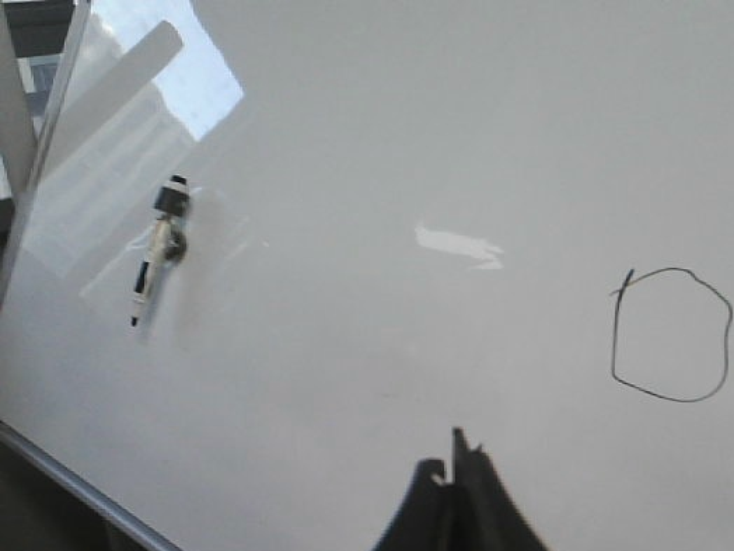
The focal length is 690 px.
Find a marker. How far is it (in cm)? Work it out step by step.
Position in the image: (172, 199)
Edges: (131, 322), (180, 176)
Size in pixels = sqrt((180 - 131)^2 + (322 - 176)^2) = 154 px
Physical size ≈ 14.2 cm
Distance = focal length * physical size / size in pixels = 690 * 14.2 / 154 = 63.6 cm
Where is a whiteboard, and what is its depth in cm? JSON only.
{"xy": [430, 182], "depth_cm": 49.7}
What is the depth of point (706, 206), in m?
0.399
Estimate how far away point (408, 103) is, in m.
0.512
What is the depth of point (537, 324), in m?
0.447
